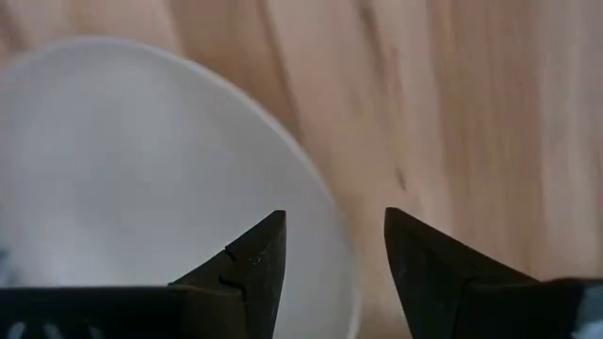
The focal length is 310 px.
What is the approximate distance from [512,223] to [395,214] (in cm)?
5.9

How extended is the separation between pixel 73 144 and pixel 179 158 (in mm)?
70

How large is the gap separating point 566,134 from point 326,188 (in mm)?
92

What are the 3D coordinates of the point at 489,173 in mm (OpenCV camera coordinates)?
(71, 1, 119)

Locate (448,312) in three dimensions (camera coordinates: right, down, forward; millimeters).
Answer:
(31, 31, 66)

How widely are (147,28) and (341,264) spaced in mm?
145

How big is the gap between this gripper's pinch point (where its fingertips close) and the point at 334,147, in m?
0.038

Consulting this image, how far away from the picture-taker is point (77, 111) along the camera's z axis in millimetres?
166

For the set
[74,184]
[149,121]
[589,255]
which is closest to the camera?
[589,255]

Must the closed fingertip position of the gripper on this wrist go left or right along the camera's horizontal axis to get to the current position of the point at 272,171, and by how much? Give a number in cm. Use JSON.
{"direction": "left", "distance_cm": 2.7}

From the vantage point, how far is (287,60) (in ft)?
0.411

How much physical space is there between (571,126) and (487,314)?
0.088m

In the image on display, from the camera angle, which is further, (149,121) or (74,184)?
(74,184)

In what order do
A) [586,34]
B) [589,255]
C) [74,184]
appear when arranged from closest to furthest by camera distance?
[586,34], [589,255], [74,184]

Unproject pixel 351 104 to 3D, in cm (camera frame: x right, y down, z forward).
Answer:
(1.8, -2.7, 12.4)

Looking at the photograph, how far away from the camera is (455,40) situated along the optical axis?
0.106 meters

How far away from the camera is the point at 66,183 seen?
0.612 feet

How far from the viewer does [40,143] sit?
17.4 centimetres

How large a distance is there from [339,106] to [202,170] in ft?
0.265

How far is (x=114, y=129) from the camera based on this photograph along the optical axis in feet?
0.546

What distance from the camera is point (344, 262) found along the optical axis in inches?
6.09

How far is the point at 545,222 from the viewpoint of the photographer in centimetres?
11.9

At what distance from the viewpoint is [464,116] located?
4.48 inches

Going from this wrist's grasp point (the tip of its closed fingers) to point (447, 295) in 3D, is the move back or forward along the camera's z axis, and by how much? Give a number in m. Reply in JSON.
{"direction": "back", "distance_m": 0.043}

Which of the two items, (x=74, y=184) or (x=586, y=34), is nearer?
(x=586, y=34)

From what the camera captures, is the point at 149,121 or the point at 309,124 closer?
the point at 309,124

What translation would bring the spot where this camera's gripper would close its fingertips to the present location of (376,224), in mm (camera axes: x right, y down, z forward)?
(21, 6, 33)
